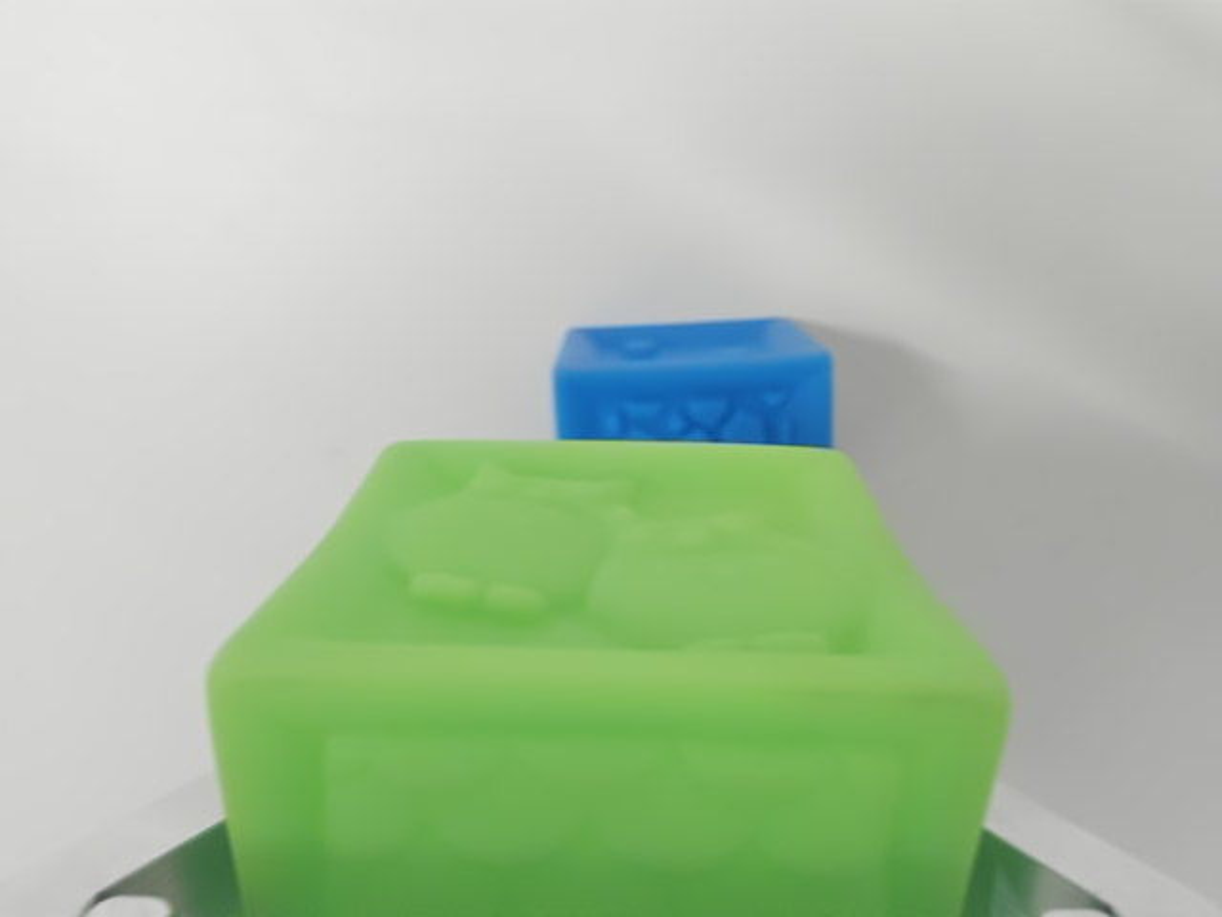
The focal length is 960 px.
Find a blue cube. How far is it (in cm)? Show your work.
Position in the image: (701, 381)
Edges: (554, 375), (831, 383)
Size in pixels = √((831 − 554)² + (383 − 375)²) = 277 px
Actual size ≈ 5.3 cm
Depth = focal length × actual size ÷ size in pixels = 960 × 5.3 ÷ 277 = 18.4 cm
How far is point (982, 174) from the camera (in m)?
0.22
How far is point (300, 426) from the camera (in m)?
0.24
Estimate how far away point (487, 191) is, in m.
0.22
